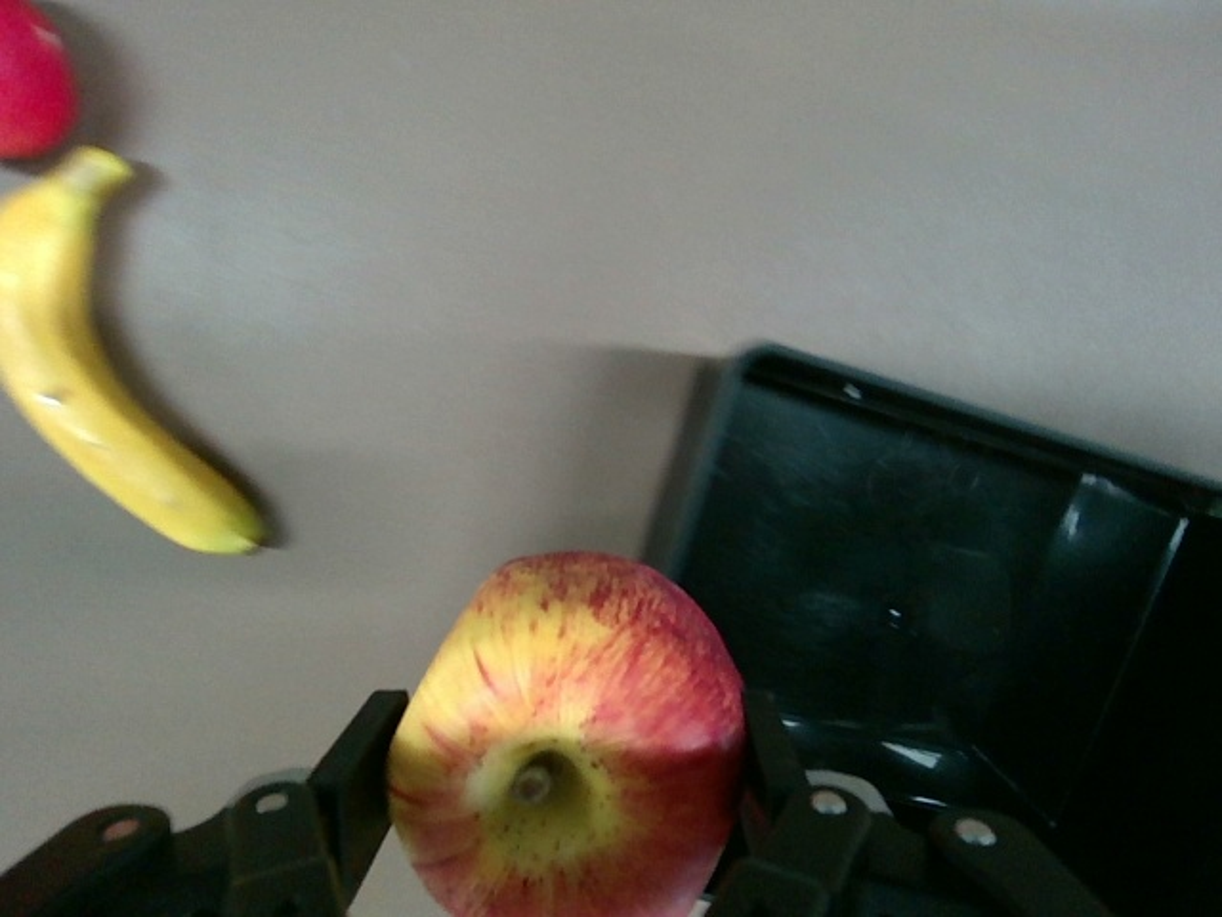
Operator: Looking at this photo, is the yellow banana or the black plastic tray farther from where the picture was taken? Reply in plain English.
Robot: I'd go with the black plastic tray.
